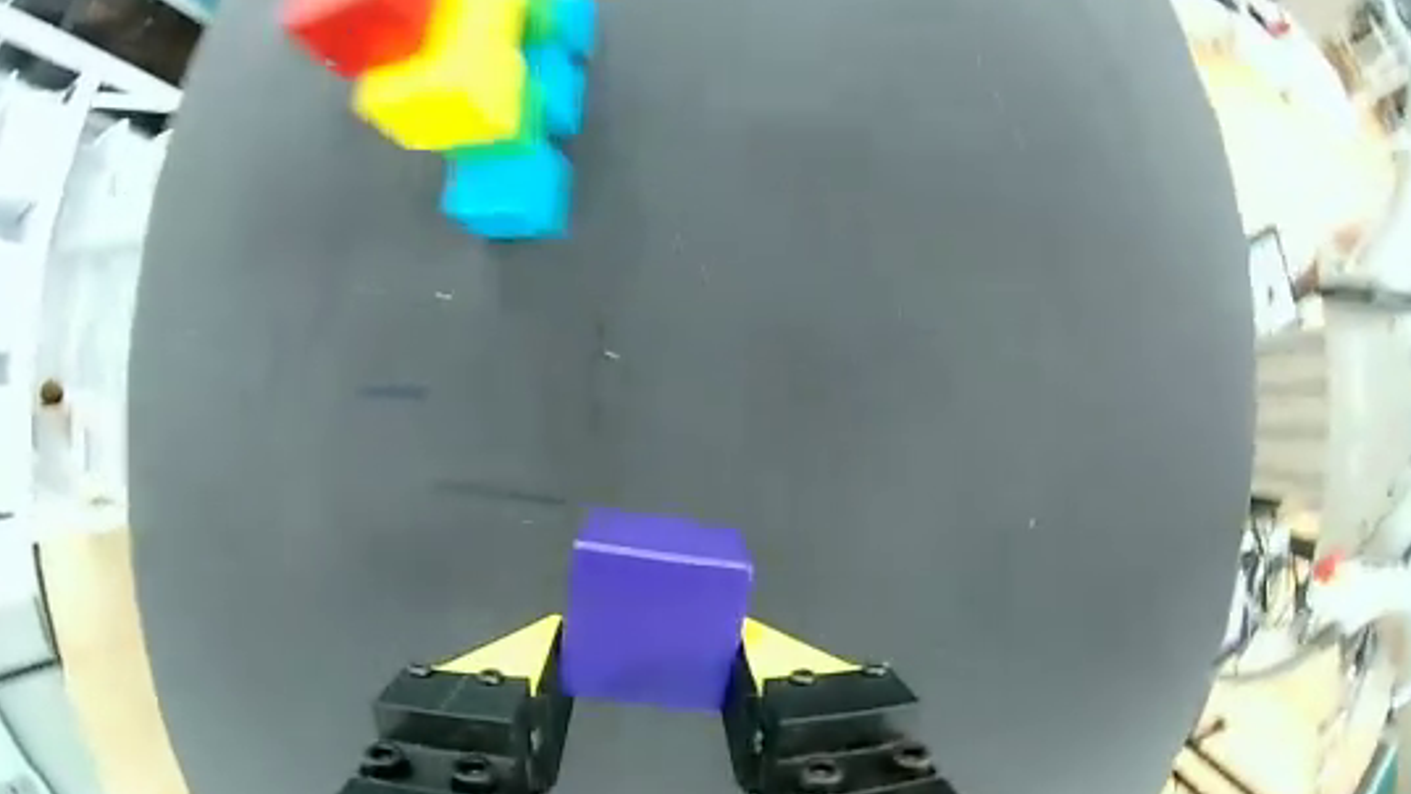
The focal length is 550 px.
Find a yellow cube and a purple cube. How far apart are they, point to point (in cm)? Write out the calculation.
Yellow cube: pixel (453, 93), depth ≈ 11.8 cm
Purple cube: pixel (658, 584), depth ≈ 8.8 cm
Difference across the image ≈ 12.1 cm
Depth difference = 11.8 − 8.8 = 3.0 cm
Total distance = √(difference across the image² + depth difference²) = √(12.1² + 3.0²) = 12.5 cm
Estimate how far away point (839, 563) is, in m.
0.185
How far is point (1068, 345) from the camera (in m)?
0.169
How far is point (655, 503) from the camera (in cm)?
19.6
